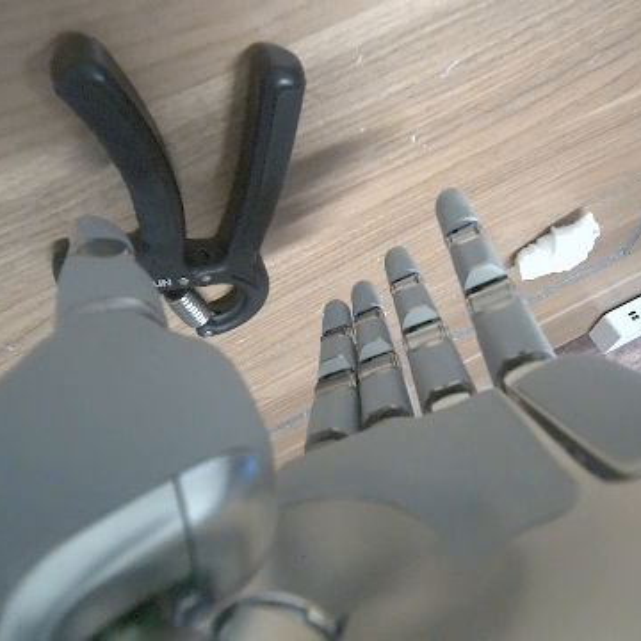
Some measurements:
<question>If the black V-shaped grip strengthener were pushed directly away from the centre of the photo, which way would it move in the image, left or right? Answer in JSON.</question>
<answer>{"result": "left"}</answer>
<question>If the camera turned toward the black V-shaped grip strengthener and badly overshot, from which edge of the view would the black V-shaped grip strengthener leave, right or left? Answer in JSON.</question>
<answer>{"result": "right"}</answer>
